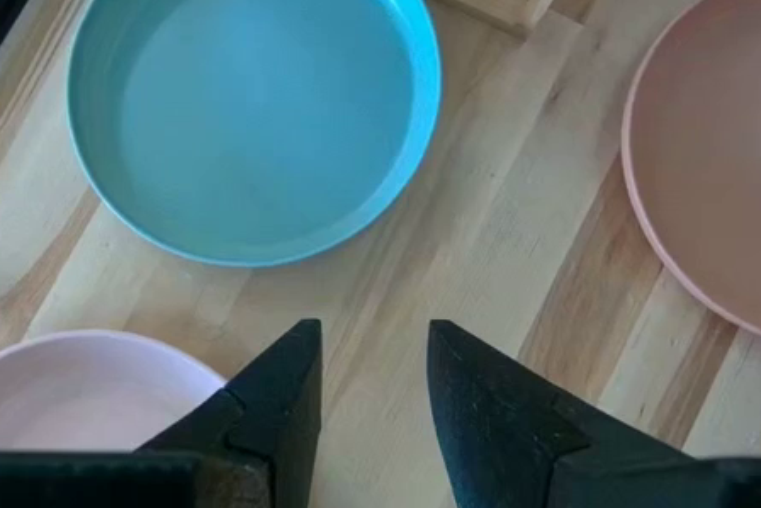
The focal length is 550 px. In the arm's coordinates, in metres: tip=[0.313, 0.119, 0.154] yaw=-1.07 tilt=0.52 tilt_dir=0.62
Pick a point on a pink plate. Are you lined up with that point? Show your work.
Pink plate: pixel (748, 107)
Spot straight below the gripper: (377, 342)
Gap right in the image ≈ 0.191 m
Gap up in the image ≈ 0.116 m
Image right, in the arm's axes = (cos(yaw), sin(yaw)) = (cos(-1.07), sin(-1.07)) = (0.480, -0.877)
Image up, in the arm's axes = (-sin(yaw), cos(yaw)) = (0.877, 0.480)
Move = gap right * image right + gap up * image up = 0.191 * (0.480, -0.877) + 0.116 * (0.877, 0.480) = (0.193, -0.112) m
Target = tip + move = (0.313, 0.119) + (0.193, -0.112) = (0.506, 0.007) m
Distance to move = sqrt(0.193^2 + (-0.112)^2) = 0.223 m
Lined up (within 0.02 m)? 0.223 >= 0.02, so no
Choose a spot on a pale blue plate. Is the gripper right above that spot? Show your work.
Pale blue plate: pixel (253, 77)
Spot straight below the gripper: (377, 342)
Gap right in the image ≈ -0.062 m
Gap up in the image ≈ 0.139 m
Image right, in the arm's axes = (cos(yaw), sin(yaw)) = (cos(-1.07), sin(-1.07)) = (0.480, -0.877)
Image up, in the arm's axes = (-sin(yaw), cos(yaw)) = (0.877, 0.480)
Move = gap right * image right + gap up * image up = -0.062 * (0.480, -0.877) + 0.139 * (0.877, 0.480) = (0.092, 0.121) m
Target = tip + move = (0.313, 0.119) + (0.092, 0.121) = (0.405, 0.240) m
Distance to move = sqrt(0.092^2 + 0.121^2) = 0.152 m
Lined up (within 0.02 m)? 0.152 >= 0.02, so no
